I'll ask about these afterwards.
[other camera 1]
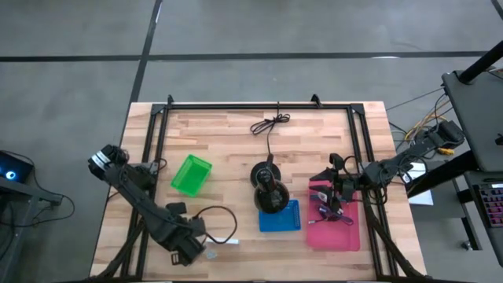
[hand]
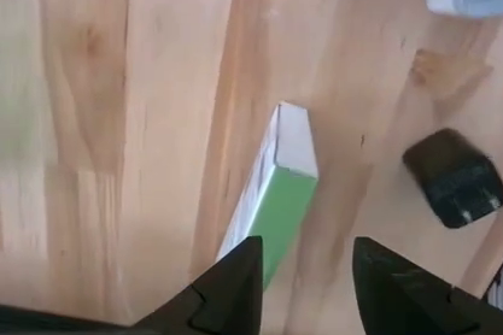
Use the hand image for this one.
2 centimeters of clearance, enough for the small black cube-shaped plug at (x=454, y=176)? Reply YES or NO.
NO
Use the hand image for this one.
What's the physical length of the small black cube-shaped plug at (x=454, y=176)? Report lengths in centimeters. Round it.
~5 centimeters
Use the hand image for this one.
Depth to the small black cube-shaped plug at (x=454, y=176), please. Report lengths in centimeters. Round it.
~17 centimeters
